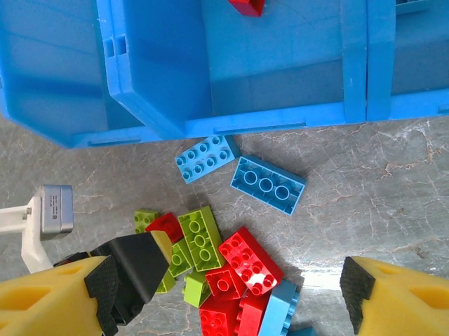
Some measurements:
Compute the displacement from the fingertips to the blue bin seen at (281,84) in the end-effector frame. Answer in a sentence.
That's 1.9 inches to the right, 1.2 inches up and 7.4 inches forward.

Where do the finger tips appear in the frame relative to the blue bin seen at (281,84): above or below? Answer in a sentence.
In the frame, the finger tips are below the blue bin seen at (281,84).

